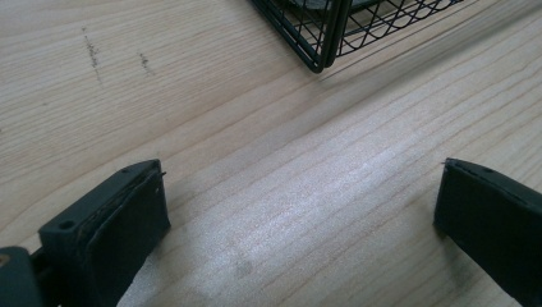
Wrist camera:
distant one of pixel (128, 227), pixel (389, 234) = Pixel (389, 234)
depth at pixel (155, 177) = 3.0 inches
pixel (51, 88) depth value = 4.9 inches
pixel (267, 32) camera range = 5.5 inches
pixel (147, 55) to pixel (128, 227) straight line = 3.8 inches
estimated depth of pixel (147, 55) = 5.3 inches
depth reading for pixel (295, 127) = 4.5 inches
